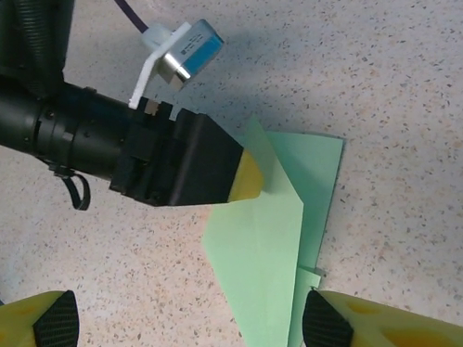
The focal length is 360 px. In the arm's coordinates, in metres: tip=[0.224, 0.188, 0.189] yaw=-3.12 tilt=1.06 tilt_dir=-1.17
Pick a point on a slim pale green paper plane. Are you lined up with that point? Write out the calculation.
Slim pale green paper plane: at (256, 239)
Where the gripper would land if lowered straight down: (351, 339)
Offset right in the picture ≈ -0.056 m
Offset up in the picture ≈ 0.075 m
Picture right, in the arm's axes = (cos(yaw), sin(yaw)) = (cos(-3.12), sin(-3.12)) = (-1.000, -0.022)
Picture up, in the arm's axes = (-sin(yaw), cos(yaw)) = (0.022, -1.000)
Move = offset right · picture right + offset up · picture up = -0.056 · (-1.000, -0.022) + 0.075 · (0.022, -1.000) = (0.058, -0.074) m
New position = tip + move = (0.224, 0.188) + (0.058, -0.074) = (0.282, 0.114) m
Distance to move = √(0.058² + (-0.074)²) = 0.094 m
Lined up (within 0.02 m)? 0.094 ≥ 0.02, so no
